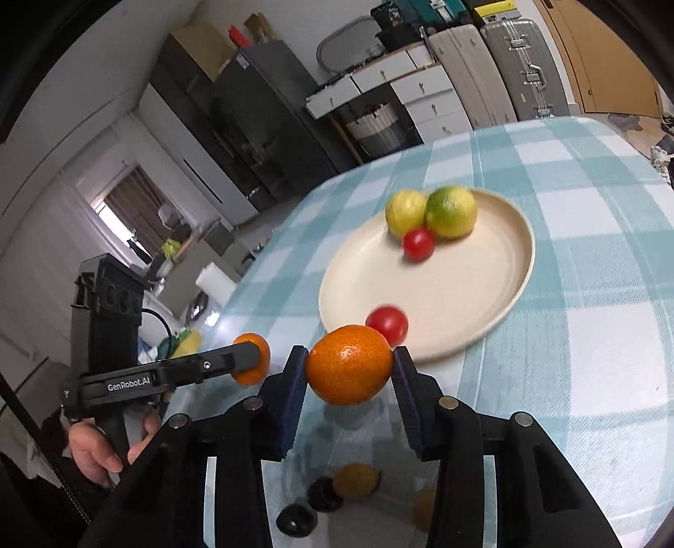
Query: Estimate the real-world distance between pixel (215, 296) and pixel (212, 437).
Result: 676 mm
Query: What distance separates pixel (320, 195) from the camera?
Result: 603 mm
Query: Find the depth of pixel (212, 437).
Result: 65 mm
